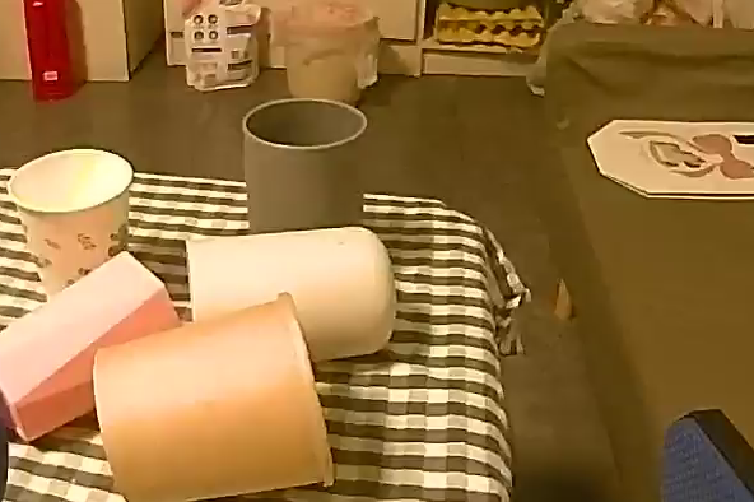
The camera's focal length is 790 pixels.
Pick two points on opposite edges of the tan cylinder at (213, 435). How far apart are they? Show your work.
True span: about 7.3 cm
Edges: (189, 324), (227, 496)
Span in pixels = sqrt((227 - 189)^2 + (496 - 324)^2) = 176 px
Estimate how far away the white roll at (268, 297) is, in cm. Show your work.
True span: about 10.2 cm
Edges: (189, 302), (395, 290)
Span in pixels = sqrt((395 - 189)^2 + (302 - 290)^2) = 206 px
Distance from the camera = focal length * true span / span in pixels = 790 * 10.2 / 206 = 39.1 cm
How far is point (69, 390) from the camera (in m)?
0.345
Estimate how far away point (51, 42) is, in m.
1.909
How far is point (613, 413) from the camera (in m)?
0.776
